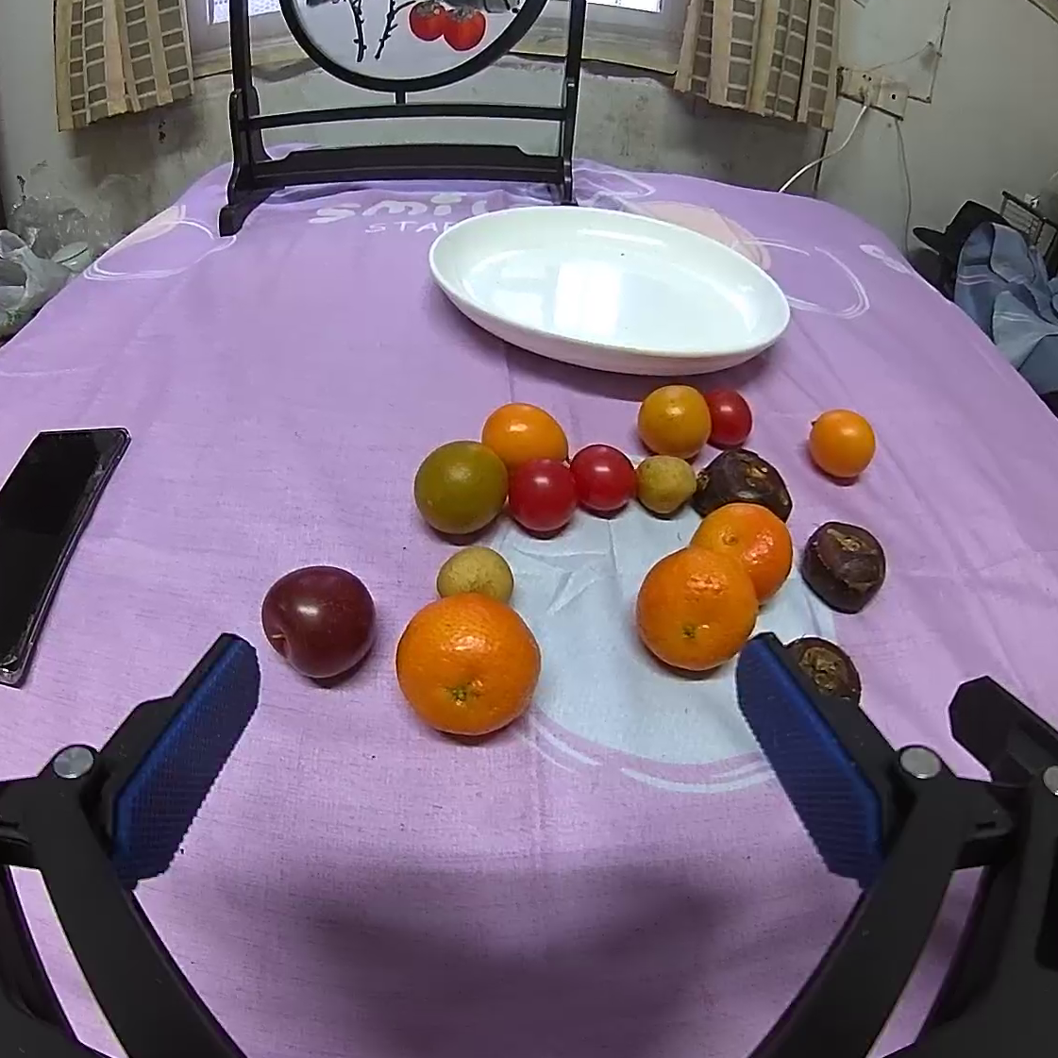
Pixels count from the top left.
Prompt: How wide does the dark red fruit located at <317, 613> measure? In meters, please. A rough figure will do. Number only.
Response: 0.04

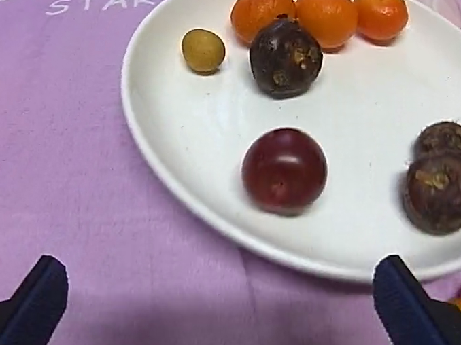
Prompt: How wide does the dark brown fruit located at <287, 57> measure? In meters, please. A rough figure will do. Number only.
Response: 0.04

